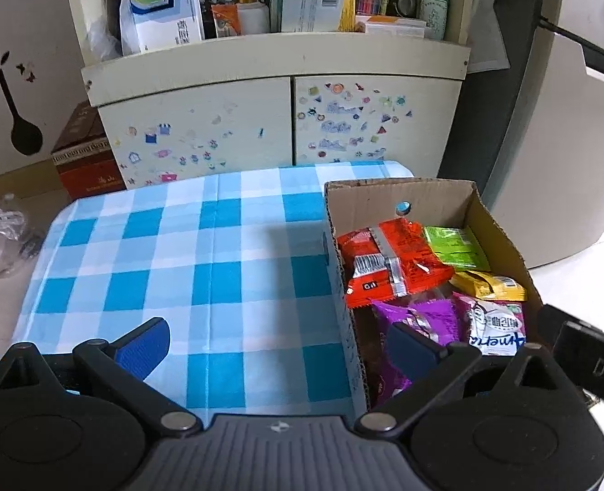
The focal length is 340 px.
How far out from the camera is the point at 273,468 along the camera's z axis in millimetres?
48

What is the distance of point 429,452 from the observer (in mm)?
50

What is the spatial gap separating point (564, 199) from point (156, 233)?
0.73 metres

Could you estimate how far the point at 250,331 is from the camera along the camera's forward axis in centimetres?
32.4

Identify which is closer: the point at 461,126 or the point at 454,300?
the point at 454,300

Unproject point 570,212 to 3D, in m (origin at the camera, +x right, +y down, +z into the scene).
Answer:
(0.590, -0.069, 0.568)

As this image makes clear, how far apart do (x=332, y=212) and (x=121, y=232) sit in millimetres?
282

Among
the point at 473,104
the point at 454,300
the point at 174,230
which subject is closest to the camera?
the point at 454,300

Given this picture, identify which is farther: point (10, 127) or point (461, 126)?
point (10, 127)

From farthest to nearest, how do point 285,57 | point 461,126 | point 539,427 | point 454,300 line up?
point 461,126
point 285,57
point 454,300
point 539,427

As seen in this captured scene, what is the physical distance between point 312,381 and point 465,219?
0.897ft

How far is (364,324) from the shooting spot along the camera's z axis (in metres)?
0.29

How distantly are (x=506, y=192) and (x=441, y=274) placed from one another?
1.102 ft

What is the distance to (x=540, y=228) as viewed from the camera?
588mm

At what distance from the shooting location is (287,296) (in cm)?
35.2

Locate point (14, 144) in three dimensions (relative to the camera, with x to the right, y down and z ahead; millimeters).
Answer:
(-920, -329, 765)

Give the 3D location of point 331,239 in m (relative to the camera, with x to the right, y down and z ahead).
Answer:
(0.028, -0.005, 0.322)

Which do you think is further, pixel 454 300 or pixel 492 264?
pixel 492 264

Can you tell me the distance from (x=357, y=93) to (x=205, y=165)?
9.47 inches

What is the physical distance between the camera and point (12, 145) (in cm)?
76.3

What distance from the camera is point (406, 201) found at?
371mm

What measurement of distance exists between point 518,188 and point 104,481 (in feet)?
2.02

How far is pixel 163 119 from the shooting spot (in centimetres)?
40.7
